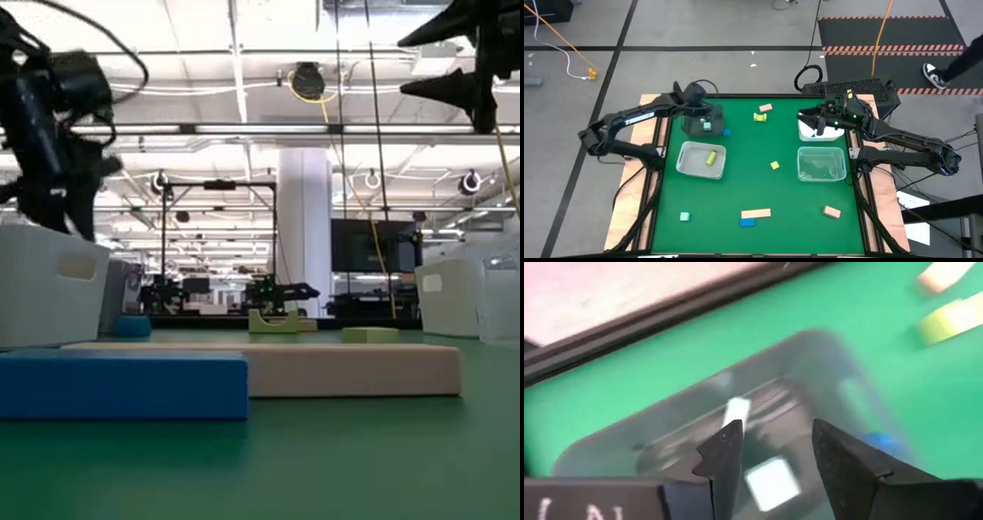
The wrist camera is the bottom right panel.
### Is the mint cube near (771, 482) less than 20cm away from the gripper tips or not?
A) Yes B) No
A) Yes

